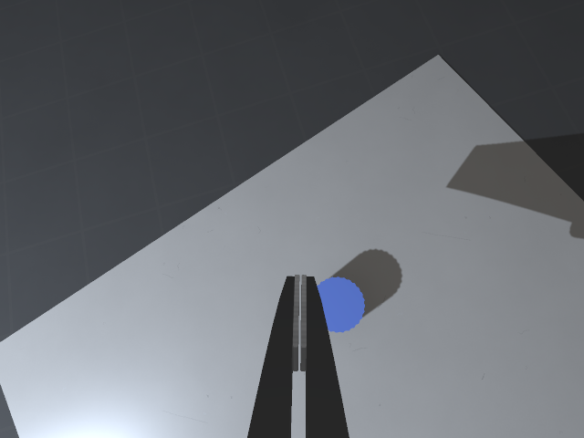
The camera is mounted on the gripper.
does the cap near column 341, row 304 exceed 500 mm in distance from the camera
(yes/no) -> no
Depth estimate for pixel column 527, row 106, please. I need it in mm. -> Depth: 241 mm.
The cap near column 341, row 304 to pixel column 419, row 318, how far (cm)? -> Straight line: 5.4 cm.
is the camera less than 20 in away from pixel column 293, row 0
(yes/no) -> yes
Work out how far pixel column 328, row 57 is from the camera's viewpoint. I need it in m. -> About 0.268 m.
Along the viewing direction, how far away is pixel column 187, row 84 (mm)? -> Roughly 276 mm.
